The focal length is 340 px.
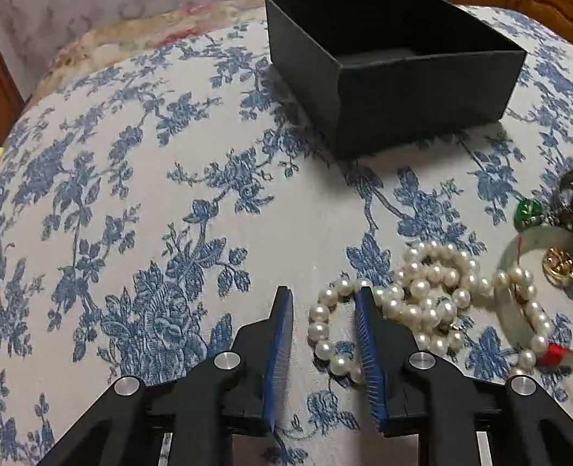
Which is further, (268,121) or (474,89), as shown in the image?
(268,121)

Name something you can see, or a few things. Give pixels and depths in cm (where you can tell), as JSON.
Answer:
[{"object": "pearl necklace", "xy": [413, 306]}, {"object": "open black box", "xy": [397, 60]}, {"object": "small green stone", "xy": [527, 213], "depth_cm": 13.4}]

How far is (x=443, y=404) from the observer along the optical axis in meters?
0.061

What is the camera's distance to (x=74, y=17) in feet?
4.397

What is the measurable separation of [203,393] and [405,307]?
0.276 ft

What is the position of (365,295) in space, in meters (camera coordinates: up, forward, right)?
(-0.023, 0.115, 0.028)

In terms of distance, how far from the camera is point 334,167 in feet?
0.563

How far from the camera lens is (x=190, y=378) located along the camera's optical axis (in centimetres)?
7.7

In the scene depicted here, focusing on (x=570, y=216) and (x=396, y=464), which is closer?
(x=396, y=464)

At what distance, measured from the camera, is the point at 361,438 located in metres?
0.101

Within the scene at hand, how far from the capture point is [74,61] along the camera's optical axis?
0.871 meters

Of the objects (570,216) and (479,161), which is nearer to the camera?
(570,216)

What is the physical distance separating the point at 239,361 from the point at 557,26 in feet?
5.035

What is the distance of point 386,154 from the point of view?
17.5 cm

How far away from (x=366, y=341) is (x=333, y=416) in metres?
0.038

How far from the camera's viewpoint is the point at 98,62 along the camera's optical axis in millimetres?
868

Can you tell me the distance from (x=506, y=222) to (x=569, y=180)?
0.066 m

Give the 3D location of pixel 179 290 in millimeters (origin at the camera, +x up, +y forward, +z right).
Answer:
(-25, 140, -47)
